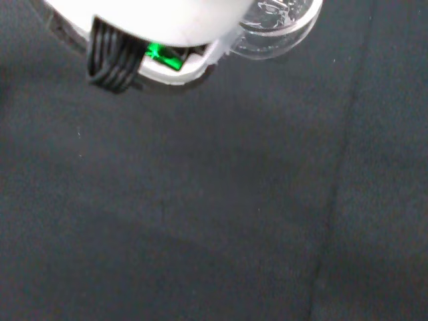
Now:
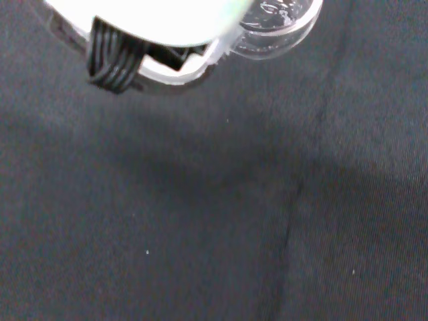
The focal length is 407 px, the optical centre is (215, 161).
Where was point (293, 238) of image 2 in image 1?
[316, 310]
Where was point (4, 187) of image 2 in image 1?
[95, 272]
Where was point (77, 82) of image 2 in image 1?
[140, 178]
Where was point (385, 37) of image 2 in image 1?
[383, 129]
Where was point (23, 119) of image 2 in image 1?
[102, 212]
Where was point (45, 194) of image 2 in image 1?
[127, 277]
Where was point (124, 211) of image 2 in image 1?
[187, 290]
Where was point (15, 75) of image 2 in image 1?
[91, 173]
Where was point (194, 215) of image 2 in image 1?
[240, 292]
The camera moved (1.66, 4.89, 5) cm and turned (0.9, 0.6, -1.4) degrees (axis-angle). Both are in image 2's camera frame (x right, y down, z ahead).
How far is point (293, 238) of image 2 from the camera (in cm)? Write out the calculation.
Same point in image 1: (316, 310)
Lens distortion: small
Without the rotation = (316, 310) rotated by (-0.9, -0.6, 1.4) degrees = (308, 319)
Parallax in y = 319 - 238 = 81 px
Pixels from centre = 319 - 161 = 158 px
Depth = (focal length * move down - pixels from centre * move ahead) / parallax = (407 * 4.89 - 158 * 5) / 81 = (1990.23 - 790) / 81 = 1200.23 / 81 = 14.8 cm
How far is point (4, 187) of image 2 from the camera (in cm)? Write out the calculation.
Same point in image 1: (95, 272)
Lens distortion: small
Without the rotation = (95, 272) rotated by (-0.9, -0.6, 1.4) degrees = (87, 276)
Parallax in y = 276 - 187 = 89 px
Pixels from centre = 276 - 161 = 115 px
Depth = (focal length * move down - pixels from centre * move ahead) / parallax = (407 * 4.89 - 115 * 5) / 89 = (1990.23 - 575) / 89 = 1415.23 / 89 = 15.9 cm
